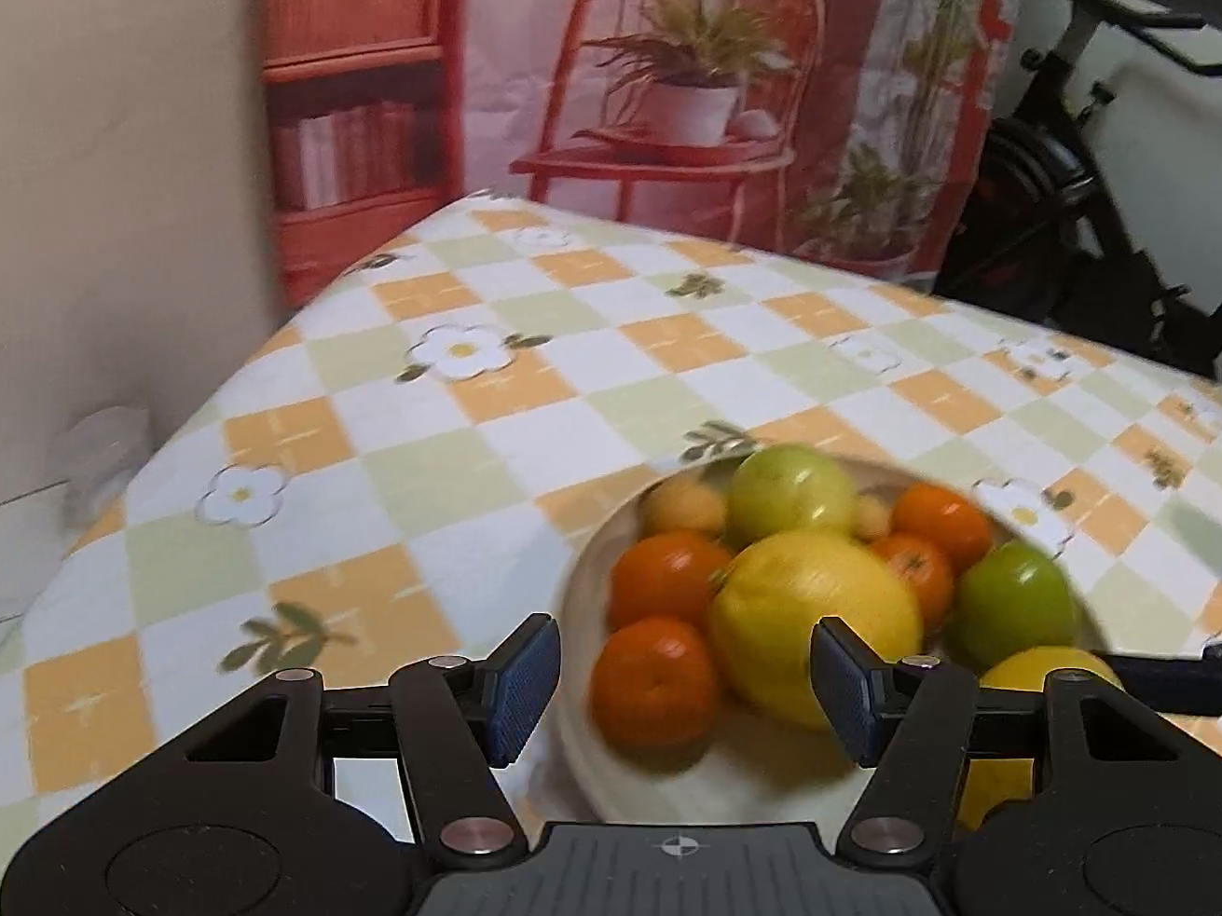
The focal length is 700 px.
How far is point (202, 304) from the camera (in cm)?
84.4
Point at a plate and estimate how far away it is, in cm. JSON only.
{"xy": [765, 772], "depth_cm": 19.4}
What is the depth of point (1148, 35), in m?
1.03
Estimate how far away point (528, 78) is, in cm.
69.2
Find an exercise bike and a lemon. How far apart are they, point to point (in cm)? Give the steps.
Exercise bike: at (1039, 211), depth ≈ 121.5 cm
Lemon: at (796, 578), depth ≈ 18.1 cm
Offset across the image ≈ 87.9 cm
Depth offset = 121.5 − 18.1 = 103.4 cm
Total distance = √(offset across the image² + depth offset²) = √(87.9² + 103.4²) = 135.7 cm
